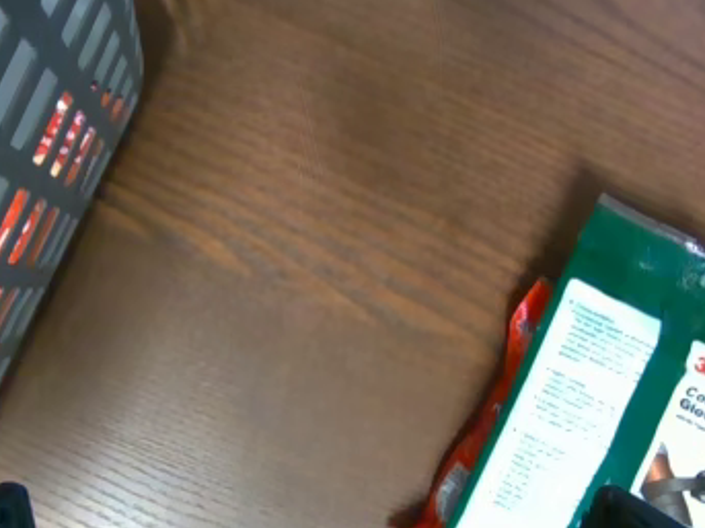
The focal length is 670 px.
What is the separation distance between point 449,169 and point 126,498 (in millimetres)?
255

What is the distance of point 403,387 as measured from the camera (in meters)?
0.372

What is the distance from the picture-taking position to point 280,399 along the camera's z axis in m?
0.363

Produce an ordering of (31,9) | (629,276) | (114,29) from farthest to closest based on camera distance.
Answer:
(629,276) > (114,29) > (31,9)

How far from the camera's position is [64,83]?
0.216 meters

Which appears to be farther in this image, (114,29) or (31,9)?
(114,29)

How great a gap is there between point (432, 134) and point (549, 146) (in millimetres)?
68

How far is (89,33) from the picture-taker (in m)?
0.220

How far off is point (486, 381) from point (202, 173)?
19.6cm

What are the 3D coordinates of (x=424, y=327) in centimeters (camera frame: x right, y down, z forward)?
(3.9, 3.6, 37.6)

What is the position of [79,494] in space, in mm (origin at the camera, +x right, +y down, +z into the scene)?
(-148, 124, 346)

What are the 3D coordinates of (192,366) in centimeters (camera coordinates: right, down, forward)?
(-8.8, 5.6, 35.9)

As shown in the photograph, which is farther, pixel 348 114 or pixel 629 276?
pixel 348 114

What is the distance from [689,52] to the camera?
1.346ft

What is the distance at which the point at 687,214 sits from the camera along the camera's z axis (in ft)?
1.315

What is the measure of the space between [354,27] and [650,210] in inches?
7.88

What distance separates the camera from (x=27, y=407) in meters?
0.346

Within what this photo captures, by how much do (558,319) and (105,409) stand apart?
0.240m

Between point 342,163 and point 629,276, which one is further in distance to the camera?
point 342,163

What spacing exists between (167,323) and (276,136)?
0.120 metres

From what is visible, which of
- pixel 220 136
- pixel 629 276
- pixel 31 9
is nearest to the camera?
pixel 31 9

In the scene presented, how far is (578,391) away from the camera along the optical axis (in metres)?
0.332

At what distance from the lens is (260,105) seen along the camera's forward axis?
0.376m
